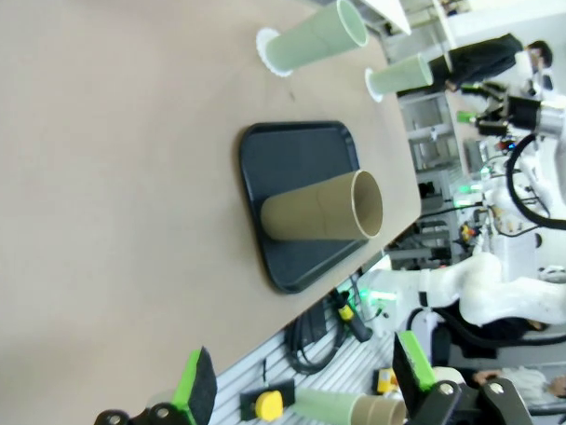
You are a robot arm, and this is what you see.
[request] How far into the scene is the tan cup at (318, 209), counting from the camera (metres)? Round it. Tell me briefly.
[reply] The depth of the tan cup at (318, 209) is 0.41 metres.
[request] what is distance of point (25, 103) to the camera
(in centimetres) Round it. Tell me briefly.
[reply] Measured from the camera, point (25, 103) is 25 centimetres away.
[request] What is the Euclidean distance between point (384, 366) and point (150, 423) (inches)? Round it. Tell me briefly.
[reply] Straight-line distance, point (384, 366) to point (150, 423): 44 inches.
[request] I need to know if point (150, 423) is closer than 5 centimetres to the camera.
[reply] No
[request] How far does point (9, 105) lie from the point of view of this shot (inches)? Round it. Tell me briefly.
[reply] The camera is separated from point (9, 105) by 10 inches.
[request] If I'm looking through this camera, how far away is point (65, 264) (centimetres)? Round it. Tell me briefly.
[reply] The z-distance from the camera to point (65, 264) is 28 centimetres.
